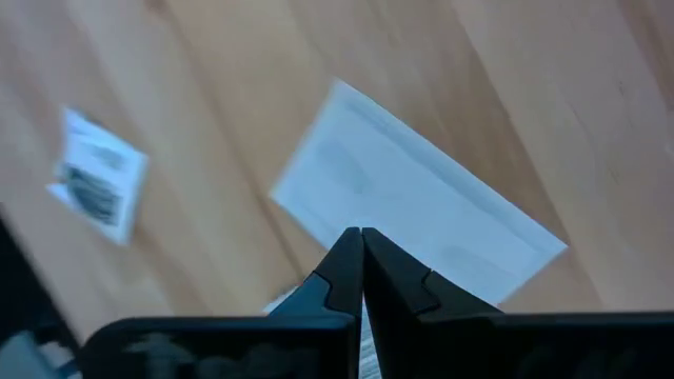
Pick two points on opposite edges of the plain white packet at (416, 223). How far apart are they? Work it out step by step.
Real size ≈ 8.8 cm
Edges: (304, 140), (510, 293)
Size in the image = √((510 − 304)² + (293 − 140)²) = 257 px
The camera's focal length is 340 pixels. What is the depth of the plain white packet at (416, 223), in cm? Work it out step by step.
Depth = focal length × real size ÷ size in the image = 340 × 8.8 ÷ 257 = 11.6 cm
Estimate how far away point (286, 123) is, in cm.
12.8
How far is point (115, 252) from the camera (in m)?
0.187
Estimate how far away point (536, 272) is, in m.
0.108
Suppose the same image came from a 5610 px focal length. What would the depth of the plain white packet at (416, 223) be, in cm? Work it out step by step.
Depth = focal length × real size ÷ size in the image = 5610 × 8.8 ÷ 257 = 192.1 cm
